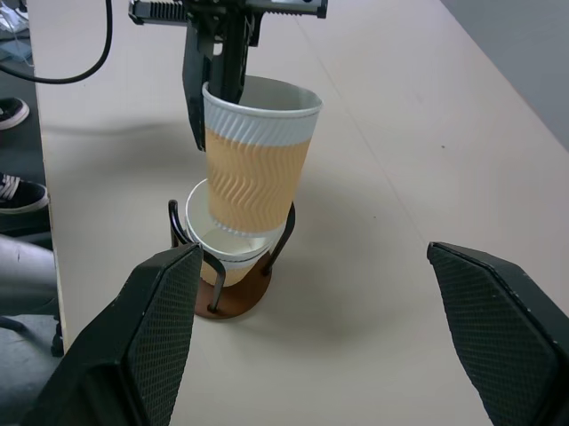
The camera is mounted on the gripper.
From the camera's point of view, which is nearer: pixel (464, 260) or the paper cup at pixel (219, 244)?
[A] pixel (464, 260)
[B] the paper cup at pixel (219, 244)
Answer: A
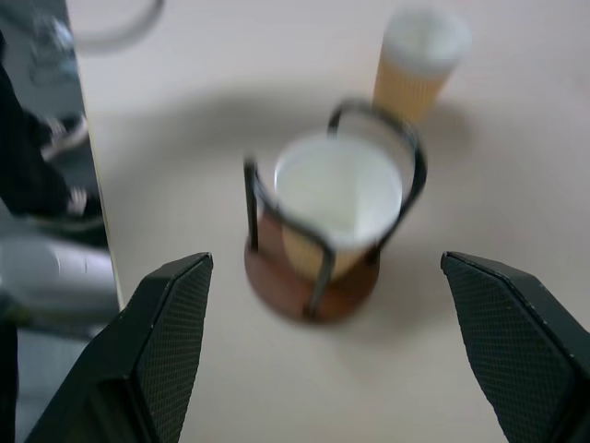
From the camera's point of view, which is nearer: pixel (328, 259) or pixel (539, 294)?
[A] pixel (328, 259)
[B] pixel (539, 294)
Answer: B
